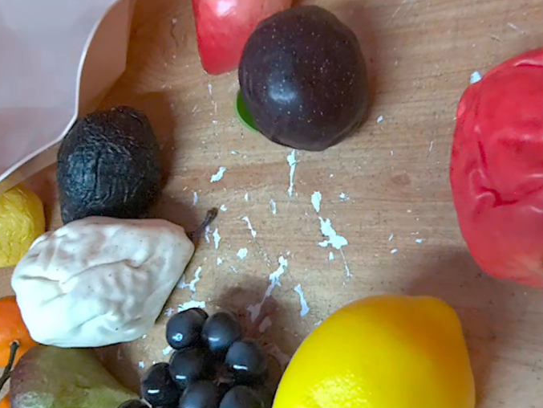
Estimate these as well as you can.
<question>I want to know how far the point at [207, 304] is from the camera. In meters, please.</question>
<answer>0.305 m.</answer>
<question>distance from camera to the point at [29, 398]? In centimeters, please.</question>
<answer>30.1 cm.</answer>
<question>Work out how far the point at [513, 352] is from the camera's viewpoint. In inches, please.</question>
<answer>7.9 in.</answer>
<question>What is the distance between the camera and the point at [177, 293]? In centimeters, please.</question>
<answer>32.1 cm.</answer>
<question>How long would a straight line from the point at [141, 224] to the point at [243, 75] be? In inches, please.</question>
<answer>4.1 in.</answer>
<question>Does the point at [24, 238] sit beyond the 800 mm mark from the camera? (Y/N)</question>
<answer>N.</answer>
